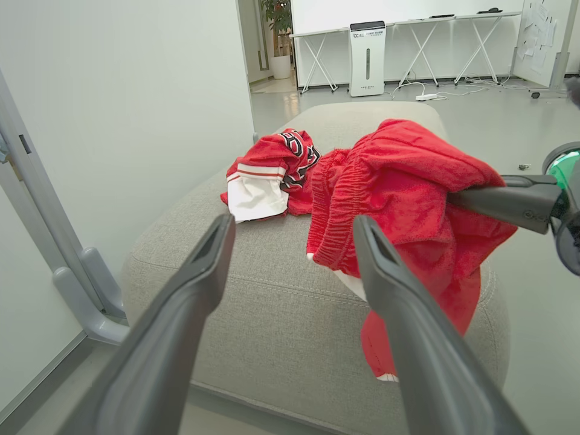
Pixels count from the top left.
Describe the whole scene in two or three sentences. Red and white garments are on a grey upholstered seat, and another robotic gripper reaching in from the right is holding one of them. Two dark gripper fingers extend into the view from the bottom. Behind the seat are a pale floor, a white upright appliance, white tables with crossed legs and a potted plant.
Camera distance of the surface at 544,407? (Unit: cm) 49.1
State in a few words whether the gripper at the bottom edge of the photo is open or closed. Open, with fingers apart.
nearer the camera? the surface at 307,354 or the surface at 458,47 surface at 307,354
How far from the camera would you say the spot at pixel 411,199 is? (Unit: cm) 18.2
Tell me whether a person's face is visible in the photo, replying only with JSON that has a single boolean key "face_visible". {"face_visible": false}
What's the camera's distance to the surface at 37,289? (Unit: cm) 54.7
